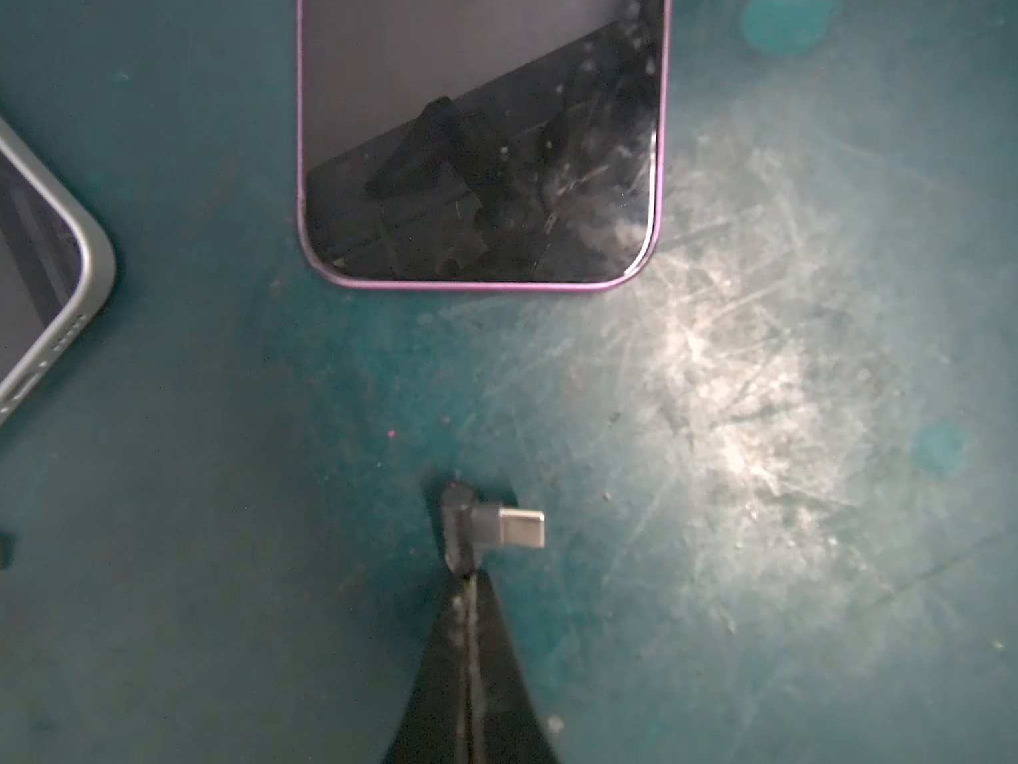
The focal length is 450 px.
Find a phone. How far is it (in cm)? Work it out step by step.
Location: (481, 82)
Endpoints: (299, 127), (663, 127)
Span in pixels = 663 - 299 = 364 px
True span: about 7.2 cm
Depth = focal length * true span / span in pixels = 450 * 7.2 / 364 = 8.9 cm
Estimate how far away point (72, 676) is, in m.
0.10
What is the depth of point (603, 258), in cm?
8.6
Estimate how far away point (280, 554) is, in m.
0.10
